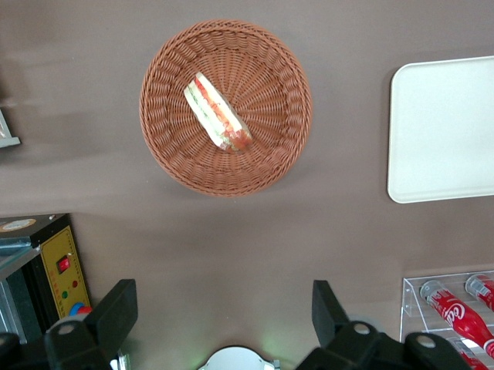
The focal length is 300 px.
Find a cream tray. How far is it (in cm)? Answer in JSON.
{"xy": [444, 131], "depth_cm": 57.1}
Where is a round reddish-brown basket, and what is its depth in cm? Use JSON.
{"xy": [166, 147], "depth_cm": 54.3}
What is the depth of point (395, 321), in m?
0.689
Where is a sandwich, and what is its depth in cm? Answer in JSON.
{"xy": [215, 113], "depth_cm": 46.7}
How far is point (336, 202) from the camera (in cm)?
60.8
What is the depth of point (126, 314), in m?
0.136
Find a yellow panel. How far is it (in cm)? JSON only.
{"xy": [57, 265], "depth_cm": 55.2}
